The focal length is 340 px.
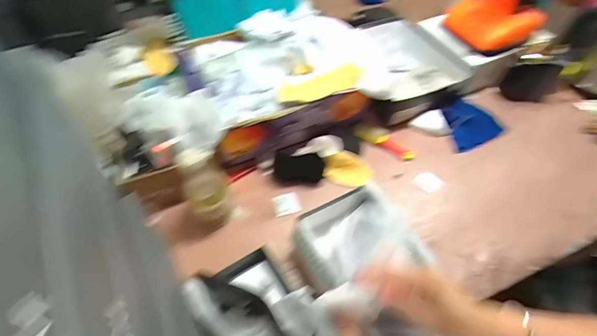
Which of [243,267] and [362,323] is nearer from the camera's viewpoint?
[362,323]

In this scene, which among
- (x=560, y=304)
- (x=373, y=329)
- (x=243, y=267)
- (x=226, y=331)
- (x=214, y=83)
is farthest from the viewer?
(x=560, y=304)

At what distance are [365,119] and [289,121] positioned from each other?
22.0 cm

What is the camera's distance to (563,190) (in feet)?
2.583

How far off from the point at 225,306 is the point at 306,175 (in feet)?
1.078

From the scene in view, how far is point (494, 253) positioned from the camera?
68.8cm

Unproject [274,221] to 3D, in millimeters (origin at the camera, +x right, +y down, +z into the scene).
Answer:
(-50, 113, 714)

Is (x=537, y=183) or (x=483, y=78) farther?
(x=483, y=78)

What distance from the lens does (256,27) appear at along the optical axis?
894mm

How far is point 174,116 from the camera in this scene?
67.9 cm

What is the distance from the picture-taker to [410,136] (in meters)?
0.858

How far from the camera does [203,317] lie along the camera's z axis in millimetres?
562

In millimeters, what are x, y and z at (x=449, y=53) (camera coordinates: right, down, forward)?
(412, -312, 921)

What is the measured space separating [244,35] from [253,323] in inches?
24.90

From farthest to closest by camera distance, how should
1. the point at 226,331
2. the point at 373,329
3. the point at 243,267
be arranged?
the point at 243,267 → the point at 226,331 → the point at 373,329

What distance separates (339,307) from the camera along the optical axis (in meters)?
0.378

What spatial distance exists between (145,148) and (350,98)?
448 millimetres

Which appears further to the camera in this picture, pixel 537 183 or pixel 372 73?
pixel 372 73

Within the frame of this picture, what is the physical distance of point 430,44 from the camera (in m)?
0.944

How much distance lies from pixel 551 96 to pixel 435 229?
611 millimetres

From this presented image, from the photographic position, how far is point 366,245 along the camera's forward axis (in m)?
0.429

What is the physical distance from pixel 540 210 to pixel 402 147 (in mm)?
327

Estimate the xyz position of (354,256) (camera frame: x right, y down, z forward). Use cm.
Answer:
(7.2, 11.4, 43.4)
